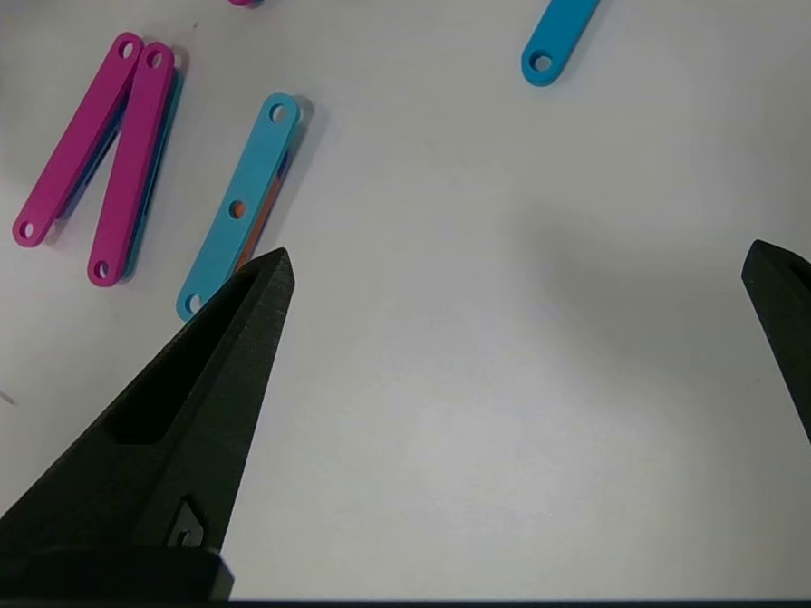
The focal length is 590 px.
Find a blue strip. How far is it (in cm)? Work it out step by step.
Position in the image: (273, 133)
Edge pixels: (222, 201), (262, 219)
Apparent size = sqrt((262 - 222)^2 + (219 - 201)^2) = 44 px
Physical size: about 2.1 cm
Depth = focal length * physical size / apparent size = 590 * 2.1 / 44 = 28.2 cm
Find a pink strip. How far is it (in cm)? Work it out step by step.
Position in the image: (108, 90)
Edge pixels: (23, 246), (137, 37)
Apparent size = sqrt((137 - 23)^2 + (246 - 37)^2) = 238 px
Physical size: about 12.9 cm
Depth = focal length * physical size / apparent size = 590 * 12.9 / 238 = 32.0 cm
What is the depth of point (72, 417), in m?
0.315
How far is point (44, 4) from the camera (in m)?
0.341
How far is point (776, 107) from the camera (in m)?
0.236
